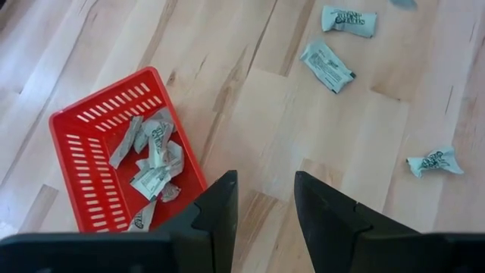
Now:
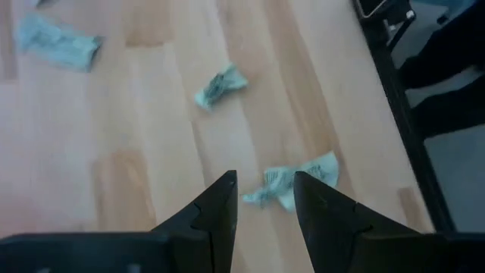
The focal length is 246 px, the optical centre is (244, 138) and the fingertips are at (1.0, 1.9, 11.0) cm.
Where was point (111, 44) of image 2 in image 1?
[360, 82]
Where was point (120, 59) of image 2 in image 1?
[362, 97]
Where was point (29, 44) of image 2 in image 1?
[309, 57]
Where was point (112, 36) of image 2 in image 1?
[364, 77]
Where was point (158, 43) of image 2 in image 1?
[397, 99]
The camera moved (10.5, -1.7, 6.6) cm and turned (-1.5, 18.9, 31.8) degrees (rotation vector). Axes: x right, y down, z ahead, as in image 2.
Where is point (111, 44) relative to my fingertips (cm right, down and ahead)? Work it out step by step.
Match in image 1: (360, 82)
Lens distortion: small
With the camera's turn undone = (360, 82) rotated by (1.5, -18.9, -31.8) degrees = (231, 51)
Shift in x = 231 - 111 = 120 px
Pixels from centre = 231 - 244 = -13 px
Depth = (focal length * move right - pixels from centre * move ahead) / shift = (246 * 10.5 - (-13) * 6.6) / 120 = (2583 - (-85.8)) / 120 = 2668.8 / 120 = 22.2 cm
Right of the camera ~ -12.2 cm
Down from the camera ~ -8.6 cm
Offset = (right, down, depth) - fingertips = (-12.2, -8.6, 22.2) - (1.0, 1.9, 11.0) = (-13.2, -10.5, 11.2) cm
Would closing now pinch that exact spot? no
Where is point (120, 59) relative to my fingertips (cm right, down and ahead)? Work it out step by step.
Match in image 1: (362, 97)
Lens distortion: small
With the camera's turn undone = (362, 97) rotated by (1.5, -18.9, -31.8) degrees = (240, 63)
Shift in x = 240 - 120 = 120 px
Pixels from centre = 240 - 244 = -4 px
Depth = (focal length * move right - pixels from centre * move ahead) / shift = (246 * 10.5 - (-4) * 6.6) / 120 = (2583 - (-26.4)) / 120 = 2609.4 / 120 = 21.7 cm
Right of the camera = (x - centre x) * depth / focal length = (120 - 244) * 21.7 / 246 = -10.9 cm
Down from the camera = (y - centre y) * depth / focal length = (59 - 138) * 21.7 / 246 = -7.0 cm
Offset = (right, down, depth) - fingertips = (-10.9, -7.0, 21.7) - (1.0, 1.9, 11.0) = (-11.9, -8.9, 10.7) cm
Would closing now pinch that exact spot? no
